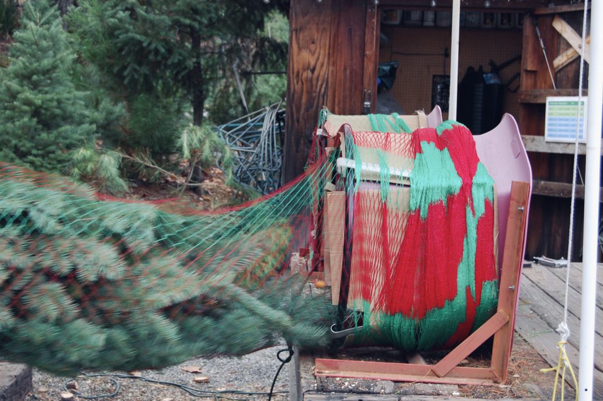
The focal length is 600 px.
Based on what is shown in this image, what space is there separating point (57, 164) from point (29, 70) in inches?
41.2

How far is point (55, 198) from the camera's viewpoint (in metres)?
2.38

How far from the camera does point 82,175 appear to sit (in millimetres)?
6438

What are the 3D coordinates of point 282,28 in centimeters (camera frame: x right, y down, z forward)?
(-42, -374, 1308)

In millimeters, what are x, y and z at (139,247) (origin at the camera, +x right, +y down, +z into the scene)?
(-658, 192, 2445)

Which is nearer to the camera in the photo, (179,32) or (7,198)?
(7,198)

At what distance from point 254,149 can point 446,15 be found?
11.9ft

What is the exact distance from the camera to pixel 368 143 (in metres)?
2.92

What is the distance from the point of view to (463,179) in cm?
271

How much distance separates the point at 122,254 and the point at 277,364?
2.67 metres

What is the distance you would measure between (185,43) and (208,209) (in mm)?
2561

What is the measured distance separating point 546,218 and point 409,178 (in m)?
4.31

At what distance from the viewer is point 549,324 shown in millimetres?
3363

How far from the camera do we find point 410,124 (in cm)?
429

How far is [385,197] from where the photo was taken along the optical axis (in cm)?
268

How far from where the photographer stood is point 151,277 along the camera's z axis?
2.37 m

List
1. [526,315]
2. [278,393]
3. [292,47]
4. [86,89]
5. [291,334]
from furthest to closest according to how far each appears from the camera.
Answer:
[86,89] > [292,47] > [278,393] > [526,315] > [291,334]

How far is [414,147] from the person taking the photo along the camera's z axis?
2.90 m

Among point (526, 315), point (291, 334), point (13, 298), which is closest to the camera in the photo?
point (13, 298)

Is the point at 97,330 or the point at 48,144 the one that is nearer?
the point at 97,330

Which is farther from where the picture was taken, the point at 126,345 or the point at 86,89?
the point at 86,89

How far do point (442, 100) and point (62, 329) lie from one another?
28.3ft

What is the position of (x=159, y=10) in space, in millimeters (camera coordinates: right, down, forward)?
(-1846, -2472, 7836)
